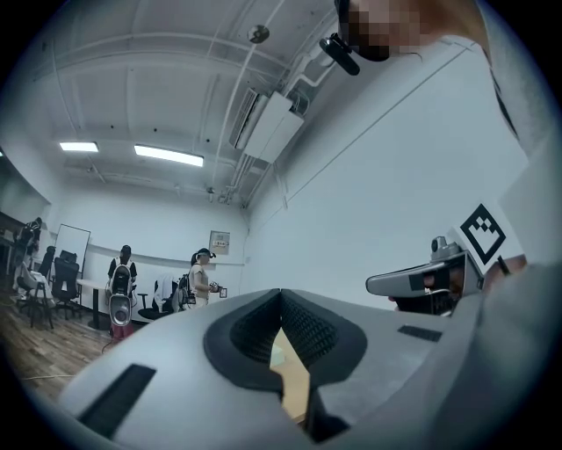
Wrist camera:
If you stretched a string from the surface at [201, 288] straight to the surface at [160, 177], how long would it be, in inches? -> 107.3 in.
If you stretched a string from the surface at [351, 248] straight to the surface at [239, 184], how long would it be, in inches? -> 107.3 in.
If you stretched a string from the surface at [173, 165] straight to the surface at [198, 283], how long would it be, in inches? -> 102.0 in.
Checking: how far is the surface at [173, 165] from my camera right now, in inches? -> 92.2 in.
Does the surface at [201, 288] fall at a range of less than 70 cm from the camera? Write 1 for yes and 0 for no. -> 0
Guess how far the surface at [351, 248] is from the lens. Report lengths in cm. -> 97.0 cm.
